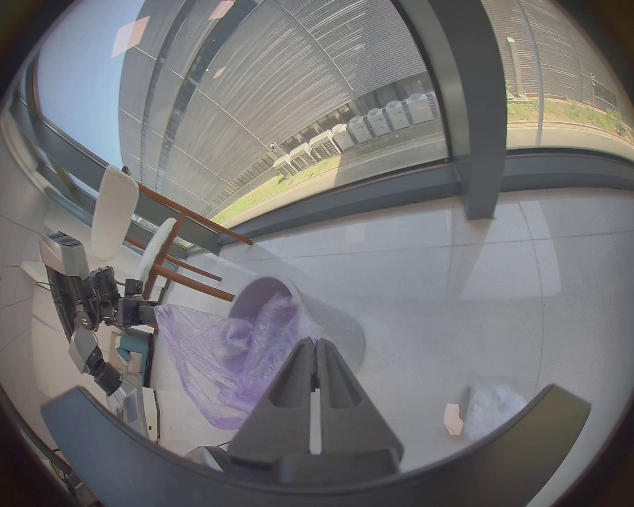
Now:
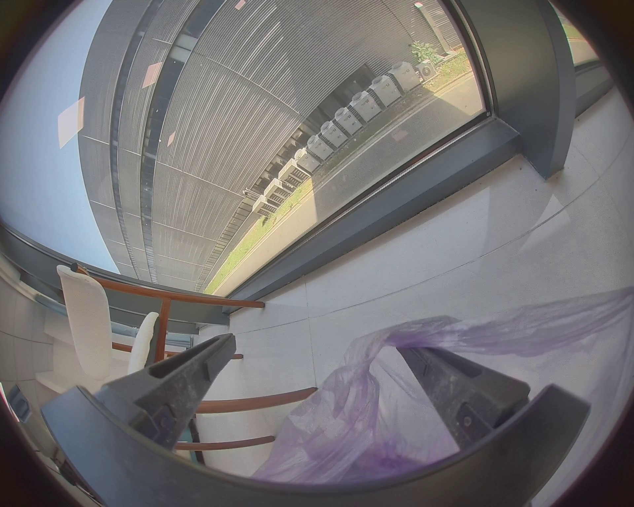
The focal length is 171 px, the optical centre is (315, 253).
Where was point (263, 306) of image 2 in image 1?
[251, 244]
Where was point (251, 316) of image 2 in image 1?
[239, 250]
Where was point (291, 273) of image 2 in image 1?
[277, 224]
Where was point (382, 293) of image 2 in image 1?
[324, 253]
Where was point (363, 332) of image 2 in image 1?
[304, 274]
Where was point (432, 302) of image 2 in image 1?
[347, 267]
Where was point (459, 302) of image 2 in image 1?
[362, 273]
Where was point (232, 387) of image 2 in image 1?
[205, 301]
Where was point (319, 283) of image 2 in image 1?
[293, 237]
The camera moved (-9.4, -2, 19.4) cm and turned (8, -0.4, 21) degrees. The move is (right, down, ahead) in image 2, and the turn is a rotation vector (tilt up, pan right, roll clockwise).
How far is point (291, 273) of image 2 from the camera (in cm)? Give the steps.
Same point in image 1: (277, 224)
Lens distortion: small
With the camera's turn undone = (277, 224) rotated by (-8, 0.4, -21) degrees = (275, 263)
Disparity in x = 275 - 291 = -16 px
Pixels from centre = 275 - 315 = -40 px
Depth = (focal length * move right - pixels from centre * move ahead) / disparity = (171 * (-9.4) - (-40) * 19.4) / (-16) = (-1607.4 - (-776)) / (-16) = -831.4 / (-16) = 52.0 cm
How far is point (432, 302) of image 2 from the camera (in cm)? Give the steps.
Same point in image 1: (347, 267)
Lens distortion: too large to triangulate
Depth by eye ≈ 25.8 cm
